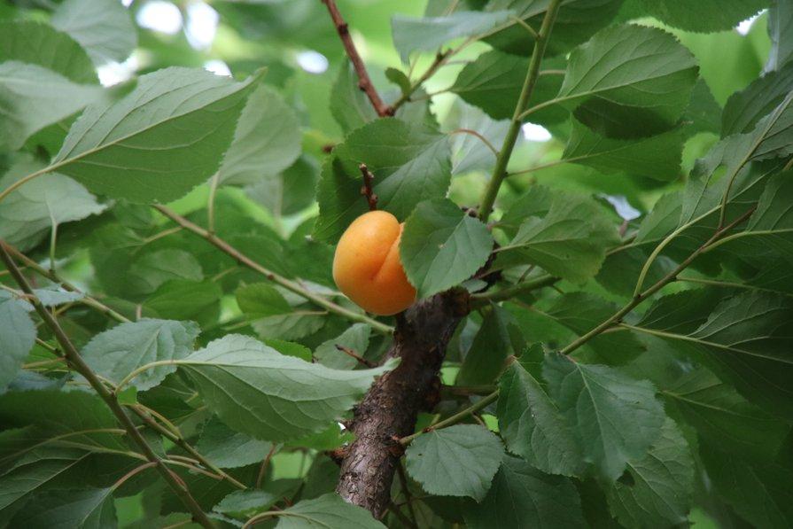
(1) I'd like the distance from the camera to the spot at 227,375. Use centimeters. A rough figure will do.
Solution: Around 45 cm
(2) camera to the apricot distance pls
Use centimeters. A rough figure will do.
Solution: Around 50 cm
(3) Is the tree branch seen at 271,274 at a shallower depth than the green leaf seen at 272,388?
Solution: No
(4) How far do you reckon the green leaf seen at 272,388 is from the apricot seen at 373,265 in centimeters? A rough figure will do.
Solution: Around 8 cm
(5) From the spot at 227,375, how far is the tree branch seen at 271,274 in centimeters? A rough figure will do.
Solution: Around 14 cm
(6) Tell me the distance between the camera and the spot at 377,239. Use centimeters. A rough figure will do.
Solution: Around 50 cm
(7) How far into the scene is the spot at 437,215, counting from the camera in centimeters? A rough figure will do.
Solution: Around 48 cm
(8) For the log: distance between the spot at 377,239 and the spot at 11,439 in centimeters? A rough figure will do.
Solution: Around 16 cm
